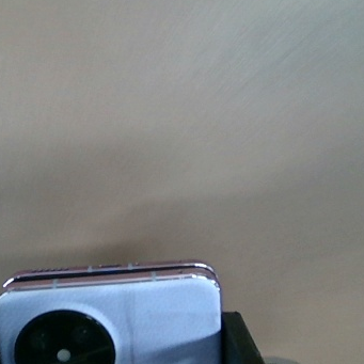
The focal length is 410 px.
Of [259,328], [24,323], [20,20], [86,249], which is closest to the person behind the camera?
[24,323]

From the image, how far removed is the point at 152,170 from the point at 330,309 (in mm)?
125

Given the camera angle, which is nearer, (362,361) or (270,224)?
(270,224)

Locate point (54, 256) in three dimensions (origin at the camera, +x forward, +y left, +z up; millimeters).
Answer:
(210, 66, -39)

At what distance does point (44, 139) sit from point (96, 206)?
43mm

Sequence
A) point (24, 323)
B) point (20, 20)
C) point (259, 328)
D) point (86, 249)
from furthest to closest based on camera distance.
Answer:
point (259, 328) > point (86, 249) > point (20, 20) > point (24, 323)

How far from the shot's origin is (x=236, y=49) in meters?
0.206

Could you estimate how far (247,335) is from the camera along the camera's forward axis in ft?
0.443

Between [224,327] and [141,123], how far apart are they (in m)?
0.106

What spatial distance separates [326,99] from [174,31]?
0.084m

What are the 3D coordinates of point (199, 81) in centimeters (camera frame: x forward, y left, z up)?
(20.6, -0.8, 5.0)

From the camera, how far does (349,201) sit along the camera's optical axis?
22.7 cm

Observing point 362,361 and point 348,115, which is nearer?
point 348,115

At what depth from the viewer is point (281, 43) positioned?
208mm

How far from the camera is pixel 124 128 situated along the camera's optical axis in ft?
0.670

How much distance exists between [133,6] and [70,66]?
0.042 meters

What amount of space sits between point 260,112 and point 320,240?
0.077 meters

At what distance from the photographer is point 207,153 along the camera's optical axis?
0.212 m

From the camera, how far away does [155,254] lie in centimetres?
21.7

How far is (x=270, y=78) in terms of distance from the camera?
0.691ft

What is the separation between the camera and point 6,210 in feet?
0.665

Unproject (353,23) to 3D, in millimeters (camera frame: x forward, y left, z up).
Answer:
(212, -85, 79)

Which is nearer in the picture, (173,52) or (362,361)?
(173,52)
